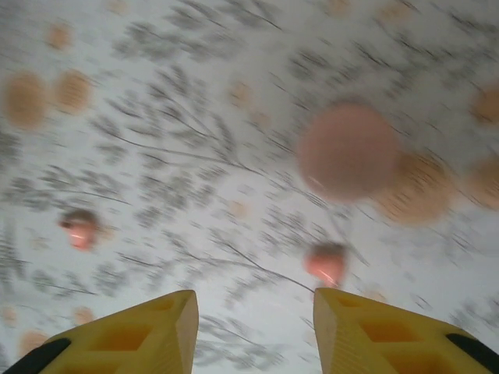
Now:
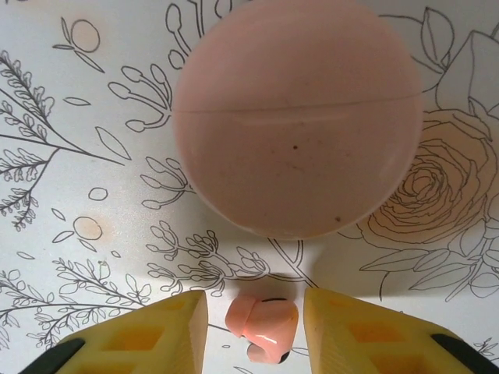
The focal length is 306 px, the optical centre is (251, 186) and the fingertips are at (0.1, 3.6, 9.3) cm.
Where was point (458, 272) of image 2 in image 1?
[438, 245]
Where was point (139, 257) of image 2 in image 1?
[257, 228]
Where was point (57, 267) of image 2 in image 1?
[210, 233]
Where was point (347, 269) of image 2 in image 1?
[370, 238]
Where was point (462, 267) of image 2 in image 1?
[441, 242]
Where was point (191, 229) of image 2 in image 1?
[288, 211]
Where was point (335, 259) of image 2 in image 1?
[364, 231]
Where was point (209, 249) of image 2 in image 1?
[296, 223]
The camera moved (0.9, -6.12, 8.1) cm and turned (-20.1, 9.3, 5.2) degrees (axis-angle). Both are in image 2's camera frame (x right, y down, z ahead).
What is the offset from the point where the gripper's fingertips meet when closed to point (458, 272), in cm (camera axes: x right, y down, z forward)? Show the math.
In image 1: (438, 245)
Lens distortion: small
Corrected for the turn = (438, 245) rotated by (20.1, -9.3, -5.2) degrees = (375, 122)
Parallax in y = 122 - 272 = -150 px
Pixels from centre = 122 - 186 = -64 px
Depth = (focal length * move down - pixels from centre * move ahead) / parallax = (306 * (-6.12) - (-64) * 8.1) / (-150) = (-1872.72 - (-518.4)) / (-150) = -1354.32 / (-150) = 9.0 cm
Right of the camera = (x - centre x) * depth / focal length = (458 - 251) * 9.0 / 306 = 6.1 cm
Down from the camera = (y - centre y) * depth / focal length = (272 - 186) * 9.0 / 306 = 2.5 cm
From the fingertips = (right, down, depth) - fingertips = (6.1, 2.5, 9.0) - (0.1, 3.6, 9.3) = (6.0, -1.1, -0.3) cm
Between the fingers? no
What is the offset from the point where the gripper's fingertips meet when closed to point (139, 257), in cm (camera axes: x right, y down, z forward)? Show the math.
In image 1: (257, 228)
Lens distortion: small
Corrected for the turn = (257, 228) rotated by (20.1, -9.3, -5.2) degrees = (205, 121)
Parallax in y = 121 - 257 = -136 px
Pixels from centre = 121 - 186 = -65 px
Depth = (focal length * move down - pixels from centre * move ahead) / parallax = (306 * (-6.12) - (-65) * 8.1) / (-136) = (-1872.72 - (-526.5)) / (-136) = -1346.22 / (-136) = 9.9 cm
Right of the camera = (x - centre x) * depth / focal length = (139 - 251) * 9.9 / 306 = -3.6 cm
Down from the camera = (y - centre y) * depth / focal length = (257 - 186) * 9.9 / 306 = 2.3 cm
From the fingertips = (right, down, depth) - fingertips = (-3.6, 2.3, 9.9) - (0.1, 3.6, 9.3) = (-3.7, -1.3, 0.6) cm
Between the fingers? maybe
